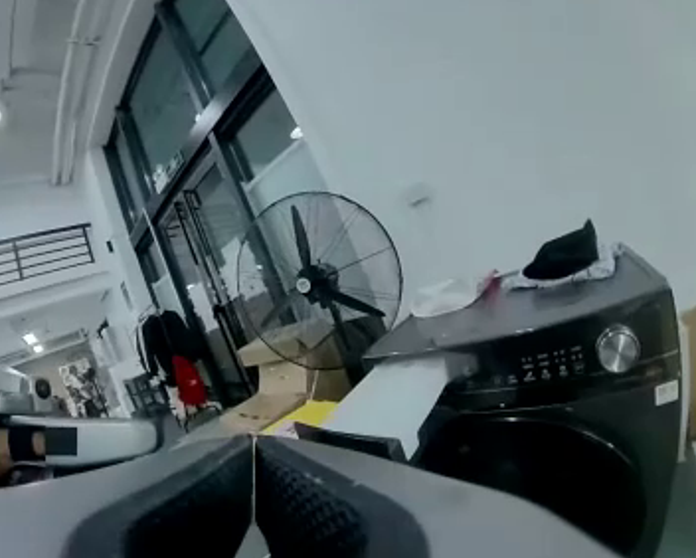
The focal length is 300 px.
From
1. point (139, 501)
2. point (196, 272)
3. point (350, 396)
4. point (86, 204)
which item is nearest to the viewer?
point (139, 501)

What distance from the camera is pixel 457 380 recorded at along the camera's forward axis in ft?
1.847

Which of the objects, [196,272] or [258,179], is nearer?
[258,179]

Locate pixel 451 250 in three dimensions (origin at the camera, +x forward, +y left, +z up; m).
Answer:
(1.293, -0.437, 0.120)

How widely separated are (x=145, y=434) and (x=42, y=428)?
7.0cm

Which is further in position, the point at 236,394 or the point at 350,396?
the point at 236,394

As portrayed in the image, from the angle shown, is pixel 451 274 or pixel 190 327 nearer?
pixel 451 274

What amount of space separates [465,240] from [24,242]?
6157 millimetres

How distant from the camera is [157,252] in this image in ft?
11.532

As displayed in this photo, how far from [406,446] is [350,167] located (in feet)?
4.233

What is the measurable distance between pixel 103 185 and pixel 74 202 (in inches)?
50.66

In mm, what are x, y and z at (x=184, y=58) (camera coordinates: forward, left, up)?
(2324, 1468, 2282)

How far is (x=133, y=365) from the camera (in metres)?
3.601

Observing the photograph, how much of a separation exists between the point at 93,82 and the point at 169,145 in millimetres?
1920

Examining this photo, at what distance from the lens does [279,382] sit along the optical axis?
70.89 inches

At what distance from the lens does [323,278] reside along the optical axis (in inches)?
51.32

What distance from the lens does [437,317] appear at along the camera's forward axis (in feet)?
2.597

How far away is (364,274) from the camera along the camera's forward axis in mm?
1285

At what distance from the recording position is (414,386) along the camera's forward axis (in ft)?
1.828

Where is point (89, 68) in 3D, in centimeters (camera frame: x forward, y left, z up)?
(261.6, 326.3, 306.4)

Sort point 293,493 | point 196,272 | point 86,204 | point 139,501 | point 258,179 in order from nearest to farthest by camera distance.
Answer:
point 139,501, point 293,493, point 258,179, point 196,272, point 86,204

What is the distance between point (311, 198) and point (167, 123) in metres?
2.896

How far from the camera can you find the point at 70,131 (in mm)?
3238
